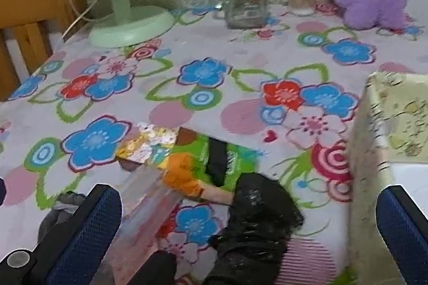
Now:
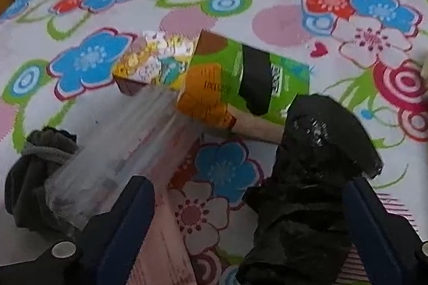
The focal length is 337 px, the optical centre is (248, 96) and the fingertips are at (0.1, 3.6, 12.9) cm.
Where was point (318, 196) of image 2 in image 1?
[254, 238]
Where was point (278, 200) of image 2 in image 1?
[229, 241]
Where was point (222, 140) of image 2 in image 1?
[195, 204]
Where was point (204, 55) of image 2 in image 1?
[181, 145]
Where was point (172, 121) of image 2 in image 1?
[160, 190]
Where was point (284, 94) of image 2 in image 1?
[236, 172]
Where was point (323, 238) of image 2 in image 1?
[257, 265]
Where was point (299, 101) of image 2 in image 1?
[243, 177]
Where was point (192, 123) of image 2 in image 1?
[174, 192]
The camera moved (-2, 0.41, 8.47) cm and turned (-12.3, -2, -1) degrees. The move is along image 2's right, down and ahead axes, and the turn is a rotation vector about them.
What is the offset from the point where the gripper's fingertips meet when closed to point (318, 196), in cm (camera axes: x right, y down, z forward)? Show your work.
Match in image 1: (254, 238)
Lens distortion: large, but it has little effect on this depth
Without the rotation = (254, 238) rotated by (12.3, 2, 1) degrees = (263, 159)
Parallax in x = 263 - 318 = -55 px
Pixels from centre = 263 - 248 = 15 px
Depth = (focal length · move right - pixels from centre · move ahead) / parallax = (337 · (-2) - 15 · 8.47) / (-55) = (-674 - 127.05) / (-55) = -801.05 / (-55) = 14.6 cm
Right of the camera ≈ 3.2 cm
Down from the camera ≈ 4.6 cm
Offset = (right, down, depth) - fingertips = (3.2, 4.6, 14.6) - (0.1, 3.6, 12.9) = (3.1, 1.0, 1.7) cm
Is that point where the fingertips would close? maybe
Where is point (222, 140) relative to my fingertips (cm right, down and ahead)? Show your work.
Match in image 1: (195, 204)
Lens distortion: too large to triangulate
Depth ≈ 20.0 cm
Right of the camera = (x - centre x) · depth / focal length = (222 - 248) · 20.0 / 337 = -1.5 cm
Down from the camera = (y - centre y) · depth / focal length = (140 - 96) · 20.0 / 337 = 2.6 cm
Offset = (right, down, depth) - fingertips = (-1.5, 2.6, 20.0) - (0.1, 3.6, 12.9) = (-1.6, -1.0, 7.1) cm
Is that point where the fingertips would close? no
